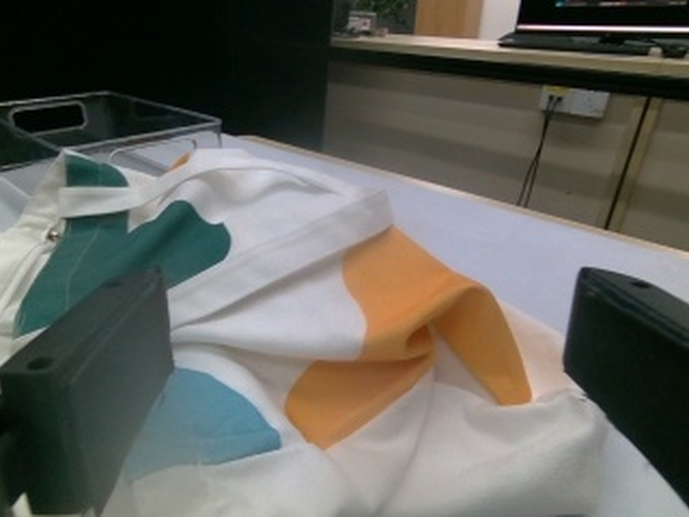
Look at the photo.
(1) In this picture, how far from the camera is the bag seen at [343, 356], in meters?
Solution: 0.212 m
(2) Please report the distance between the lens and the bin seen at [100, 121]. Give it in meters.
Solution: 0.598 m
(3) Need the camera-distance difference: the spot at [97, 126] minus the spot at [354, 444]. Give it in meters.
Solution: 0.402 m
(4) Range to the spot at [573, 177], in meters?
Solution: 1.389 m
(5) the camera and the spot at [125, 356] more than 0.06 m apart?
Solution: Yes
